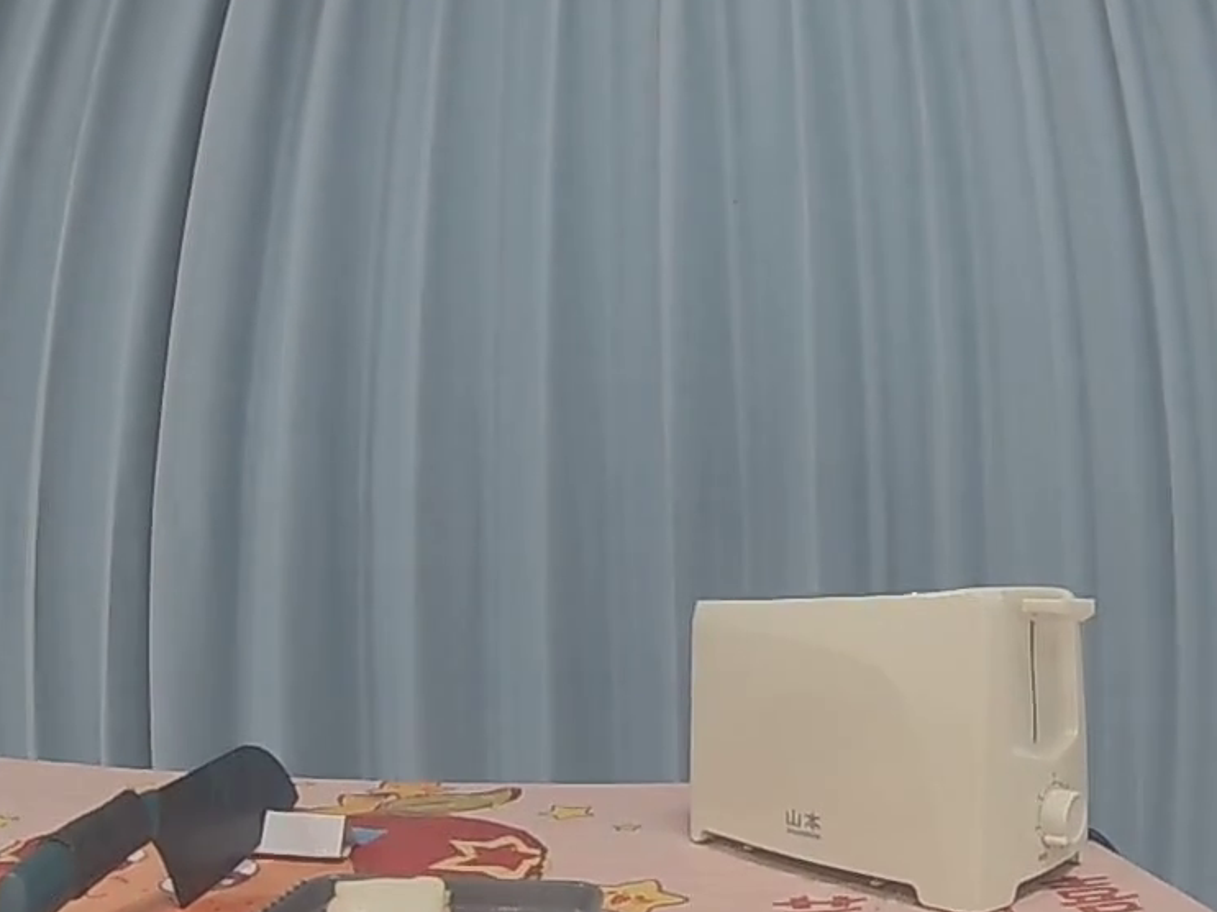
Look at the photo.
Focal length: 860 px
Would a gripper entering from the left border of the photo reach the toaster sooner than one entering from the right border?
No
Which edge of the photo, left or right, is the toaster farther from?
Left
